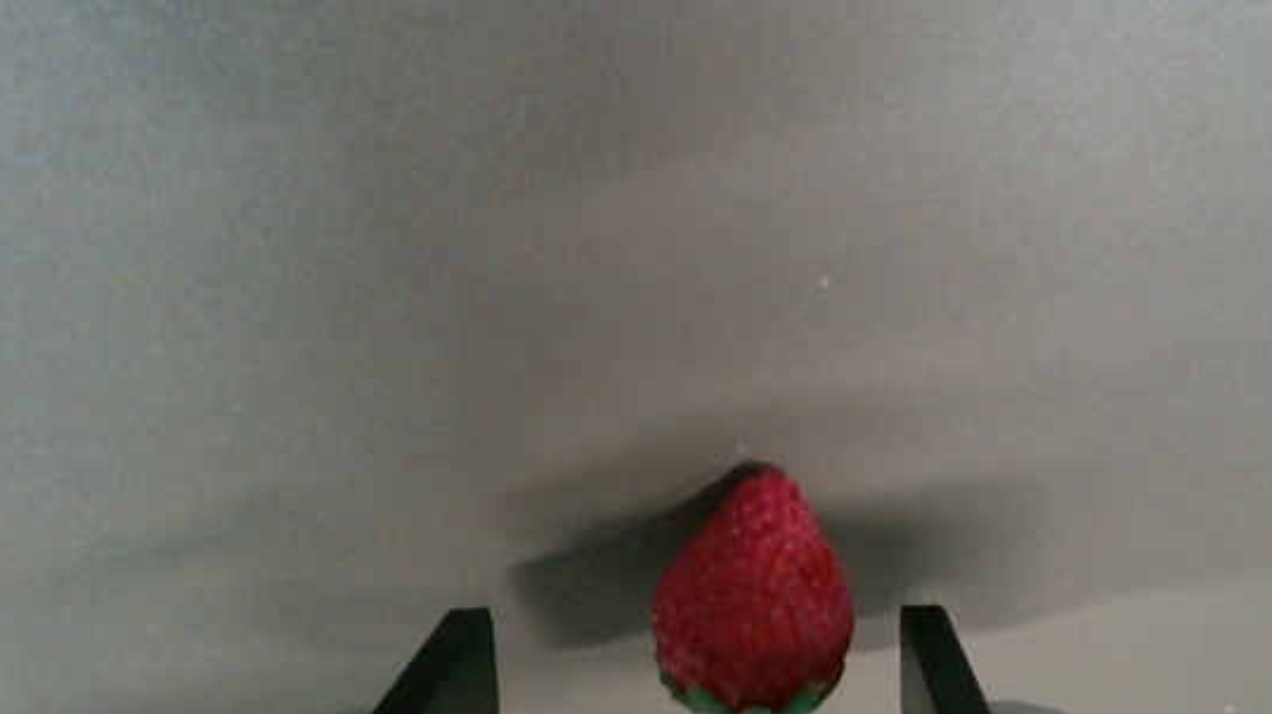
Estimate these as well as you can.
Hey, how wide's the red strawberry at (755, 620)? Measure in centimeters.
3.0 cm
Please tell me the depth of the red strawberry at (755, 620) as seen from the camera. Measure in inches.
5.3 in
